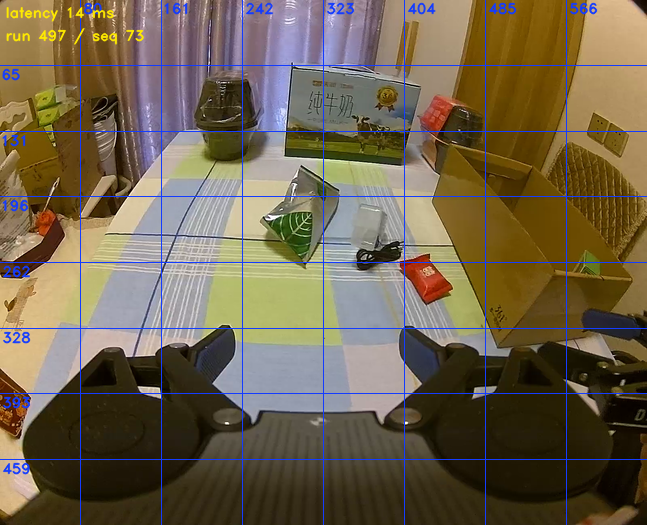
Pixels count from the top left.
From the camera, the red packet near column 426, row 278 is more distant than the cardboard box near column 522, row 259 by 8.9 centimeters.
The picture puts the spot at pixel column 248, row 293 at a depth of 34.6 centimeters.
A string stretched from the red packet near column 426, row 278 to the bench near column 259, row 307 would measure 21.1 centimeters.
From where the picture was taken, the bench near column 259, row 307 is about 33.3 centimeters away.
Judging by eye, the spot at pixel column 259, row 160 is 60.4 centimeters from the camera.
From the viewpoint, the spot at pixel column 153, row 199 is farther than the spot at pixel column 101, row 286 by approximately 15.0 centimeters.
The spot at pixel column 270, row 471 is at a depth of 4.4 centimeters.
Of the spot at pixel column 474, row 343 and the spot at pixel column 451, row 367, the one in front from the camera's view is the spot at pixel column 451, row 367.
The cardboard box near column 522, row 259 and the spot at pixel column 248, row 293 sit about 31.9 centimeters from each other.
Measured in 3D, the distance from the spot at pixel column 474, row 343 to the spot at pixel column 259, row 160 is 52.2 centimeters.
